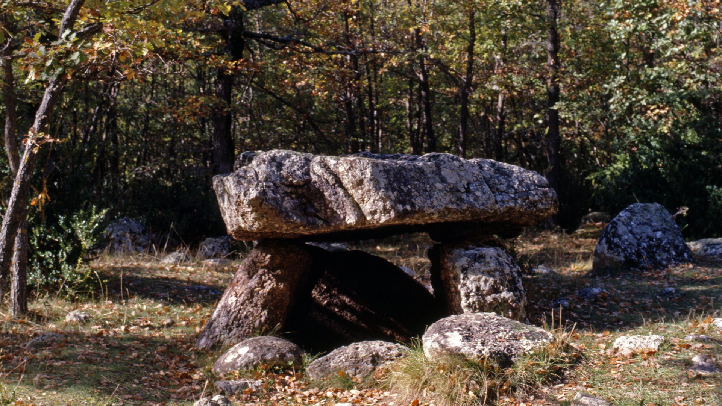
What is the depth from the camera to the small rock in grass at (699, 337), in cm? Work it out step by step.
Edges: (684, 338), (710, 338)
True span parallel to the image plane: about 24.3 cm
Span in pixels = 710 - 684 = 26 px
Focal length: about 590 px
Depth = focal length * true span / span in pixels = 590 * 24.3 / 26 = 551.4 cm
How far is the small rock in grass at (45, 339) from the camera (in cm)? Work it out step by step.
Edges: (26, 344), (63, 335)
True span parallel to the image plane: about 37.5 cm
Span in pixels = sqrt((63 - 26)^2 + (344 - 335)^2) = 38 px
Depth = focal length * true span / span in pixels = 590 * 37.5 / 38 = 582.2 cm
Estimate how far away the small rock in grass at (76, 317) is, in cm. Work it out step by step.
Edges: (65, 316), (91, 316)
True span parallel to the image plane: about 28.3 cm
Span in pixels = 91 - 65 = 26 px
Depth = focal length * true span / span in pixels = 590 * 28.3 / 26 = 642.2 cm
